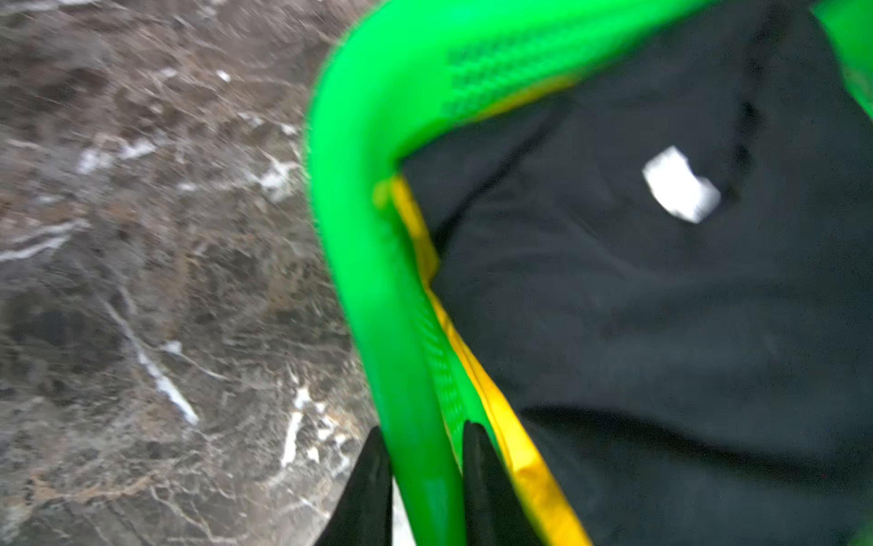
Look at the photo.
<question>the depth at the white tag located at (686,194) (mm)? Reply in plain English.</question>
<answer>The depth of the white tag located at (686,194) is 167 mm.</answer>
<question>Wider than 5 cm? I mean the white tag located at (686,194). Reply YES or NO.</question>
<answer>NO</answer>
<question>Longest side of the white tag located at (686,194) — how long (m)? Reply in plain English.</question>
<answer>The length of the white tag located at (686,194) is about 0.043 m.</answer>
